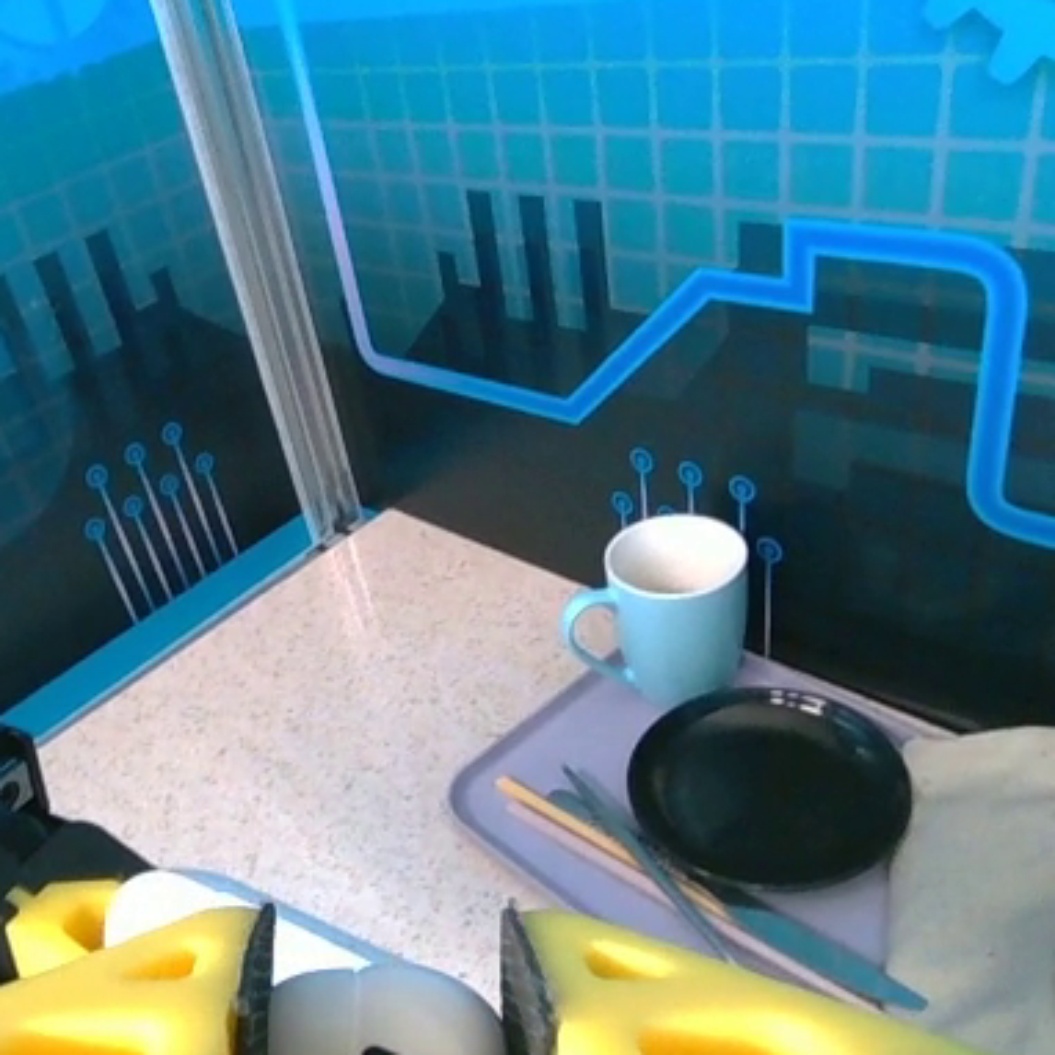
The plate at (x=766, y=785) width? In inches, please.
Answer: Approx. 5.9 inches.
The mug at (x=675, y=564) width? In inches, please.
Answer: Approx. 3.7 inches.
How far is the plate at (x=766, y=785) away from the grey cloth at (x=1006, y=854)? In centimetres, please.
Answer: Approx. 12.4 centimetres.
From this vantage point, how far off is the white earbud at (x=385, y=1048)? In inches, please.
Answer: Approx. 3.5 inches.
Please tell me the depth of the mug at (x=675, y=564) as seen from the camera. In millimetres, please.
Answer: Approx. 677 millimetres.
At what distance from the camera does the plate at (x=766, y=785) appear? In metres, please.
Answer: Approx. 0.610 metres.
